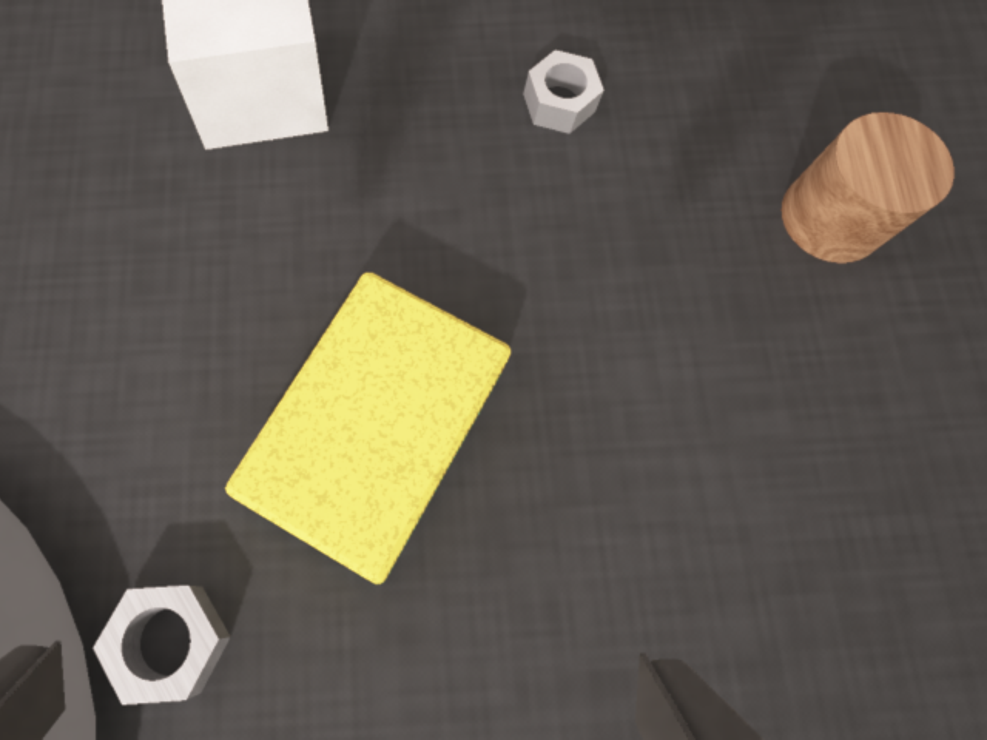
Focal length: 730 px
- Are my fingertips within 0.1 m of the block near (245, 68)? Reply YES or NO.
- NO
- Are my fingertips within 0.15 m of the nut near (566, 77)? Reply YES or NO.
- NO
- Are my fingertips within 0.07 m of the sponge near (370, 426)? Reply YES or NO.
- NO
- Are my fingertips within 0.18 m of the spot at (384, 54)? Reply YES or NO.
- NO
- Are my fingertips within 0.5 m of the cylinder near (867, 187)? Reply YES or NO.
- YES
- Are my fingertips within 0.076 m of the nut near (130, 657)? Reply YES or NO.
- NO
